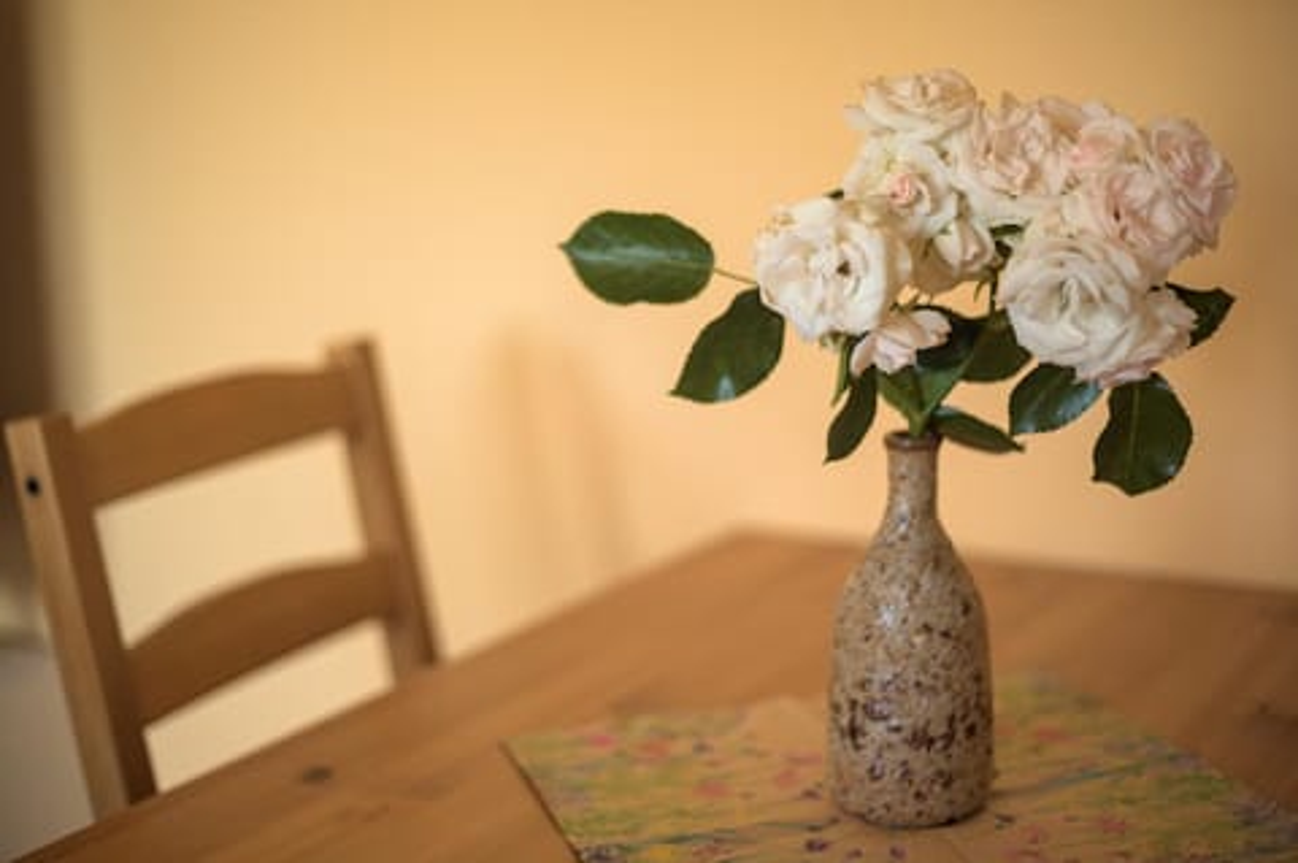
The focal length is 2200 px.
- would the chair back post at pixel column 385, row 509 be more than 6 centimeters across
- no
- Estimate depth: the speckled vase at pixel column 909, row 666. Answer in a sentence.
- In this image, the depth of the speckled vase at pixel column 909, row 666 is roughly 128.3 centimeters.
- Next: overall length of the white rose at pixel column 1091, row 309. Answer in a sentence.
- End to end, the white rose at pixel column 1091, row 309 spans about 10.2 centimeters.
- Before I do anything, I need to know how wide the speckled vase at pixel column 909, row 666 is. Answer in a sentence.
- The estimated width of the speckled vase at pixel column 909, row 666 is 9.2 centimeters.
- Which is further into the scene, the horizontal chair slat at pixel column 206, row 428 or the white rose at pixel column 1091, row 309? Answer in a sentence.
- Of the horizontal chair slat at pixel column 206, row 428 and the white rose at pixel column 1091, row 309, the one farther from the camera is the horizontal chair slat.
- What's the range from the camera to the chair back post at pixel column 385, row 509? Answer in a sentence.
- The chair back post at pixel column 385, row 509 appears at a camera distance of 183.3 centimeters.
